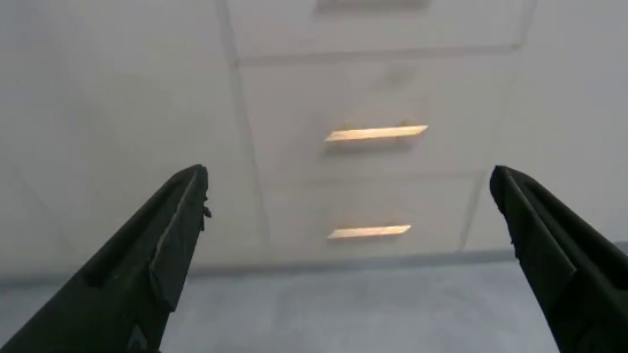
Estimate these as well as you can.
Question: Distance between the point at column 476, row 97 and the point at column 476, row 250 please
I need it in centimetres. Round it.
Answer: 40 cm

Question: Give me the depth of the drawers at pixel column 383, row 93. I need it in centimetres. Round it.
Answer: 58 cm

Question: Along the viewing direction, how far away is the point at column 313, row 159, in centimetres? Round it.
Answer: 66 cm

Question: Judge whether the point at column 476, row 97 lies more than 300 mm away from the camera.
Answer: yes

